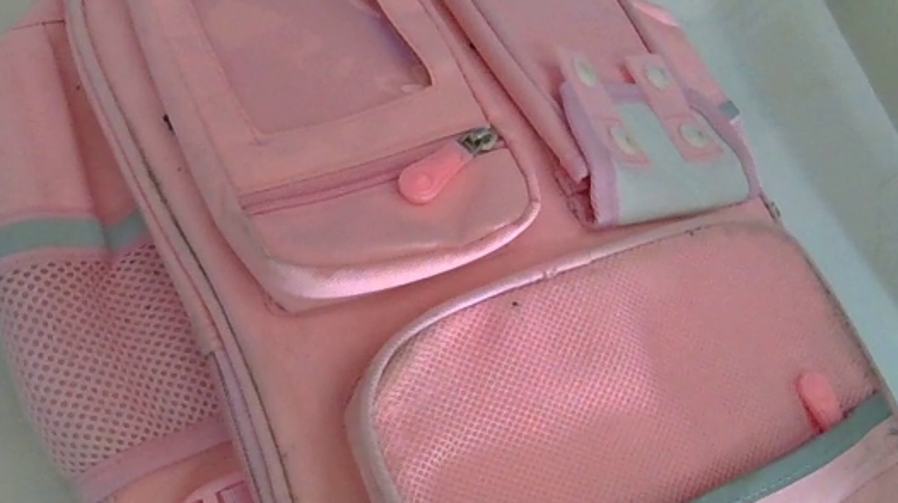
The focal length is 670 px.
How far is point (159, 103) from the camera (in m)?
0.220
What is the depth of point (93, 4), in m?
0.229
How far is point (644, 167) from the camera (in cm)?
26.2
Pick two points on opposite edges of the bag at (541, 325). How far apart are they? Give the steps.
True size: about 32.5 cm
Opposite edges: (0, 325), (849, 325)
Size in pixels = 849 - 0 = 849 px
